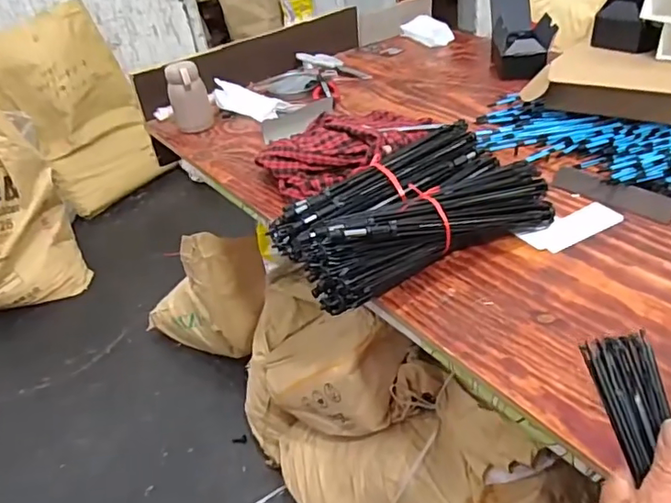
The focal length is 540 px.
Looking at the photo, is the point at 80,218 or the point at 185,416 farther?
the point at 80,218

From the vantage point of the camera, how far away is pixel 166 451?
1471 millimetres

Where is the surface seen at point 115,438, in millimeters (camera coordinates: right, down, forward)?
(-620, 526, 1534)

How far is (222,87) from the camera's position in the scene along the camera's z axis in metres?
1.31

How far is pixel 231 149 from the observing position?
1.14 metres

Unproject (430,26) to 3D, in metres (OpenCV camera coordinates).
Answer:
(0.281, -0.663, 1.572)

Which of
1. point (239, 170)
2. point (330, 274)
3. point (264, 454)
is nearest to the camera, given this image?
point (330, 274)

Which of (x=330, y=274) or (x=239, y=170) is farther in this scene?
(x=239, y=170)

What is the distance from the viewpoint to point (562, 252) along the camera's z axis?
0.71 metres

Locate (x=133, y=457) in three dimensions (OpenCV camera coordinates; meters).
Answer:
(-0.549, 0.561, 1.480)

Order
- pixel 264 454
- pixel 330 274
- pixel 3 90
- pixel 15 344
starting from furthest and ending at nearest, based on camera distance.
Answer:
pixel 3 90 > pixel 15 344 > pixel 264 454 > pixel 330 274

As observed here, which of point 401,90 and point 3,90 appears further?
point 3,90

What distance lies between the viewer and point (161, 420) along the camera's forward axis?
1541 mm

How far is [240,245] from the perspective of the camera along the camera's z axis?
136.6cm

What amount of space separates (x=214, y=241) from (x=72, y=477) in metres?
0.76

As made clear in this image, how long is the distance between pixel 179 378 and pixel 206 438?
0.850 feet

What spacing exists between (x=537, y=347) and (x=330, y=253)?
261 mm

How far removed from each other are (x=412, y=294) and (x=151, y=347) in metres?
1.36

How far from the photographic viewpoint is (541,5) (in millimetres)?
1935

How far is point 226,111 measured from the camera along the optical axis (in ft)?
4.18

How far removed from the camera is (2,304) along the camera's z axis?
81.15 inches

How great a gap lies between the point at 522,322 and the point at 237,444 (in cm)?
102.7

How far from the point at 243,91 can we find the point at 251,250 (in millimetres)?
393
